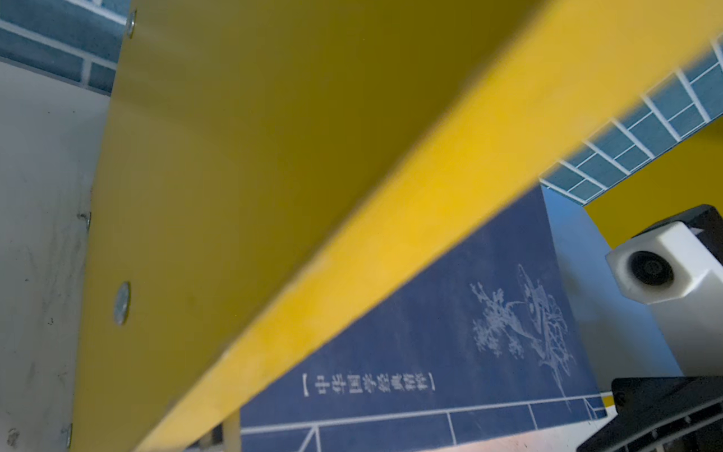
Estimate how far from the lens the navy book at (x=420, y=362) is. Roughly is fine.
Its depth is about 125 millimetres.
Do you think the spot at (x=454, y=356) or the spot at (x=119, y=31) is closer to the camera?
The spot at (x=454, y=356), by the look of it.
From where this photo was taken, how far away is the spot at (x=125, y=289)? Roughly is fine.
I'd estimate 89 millimetres.
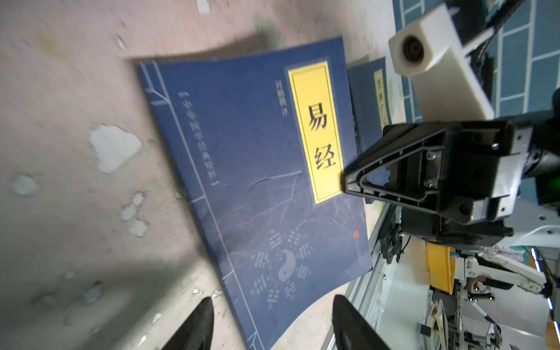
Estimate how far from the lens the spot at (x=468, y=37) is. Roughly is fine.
Its depth is about 118 millimetres.
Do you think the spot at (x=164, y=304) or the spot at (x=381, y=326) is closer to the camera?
The spot at (x=164, y=304), by the look of it.
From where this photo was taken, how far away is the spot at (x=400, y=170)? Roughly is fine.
I'd estimate 153 millimetres.
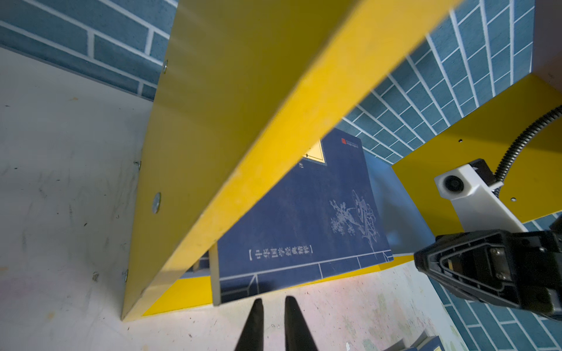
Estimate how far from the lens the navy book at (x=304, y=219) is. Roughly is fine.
Its depth is about 132 millimetres.
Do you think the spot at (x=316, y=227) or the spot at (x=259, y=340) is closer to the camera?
The spot at (x=259, y=340), by the look of it.
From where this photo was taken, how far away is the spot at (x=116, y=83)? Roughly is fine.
I'd estimate 319 millimetres.
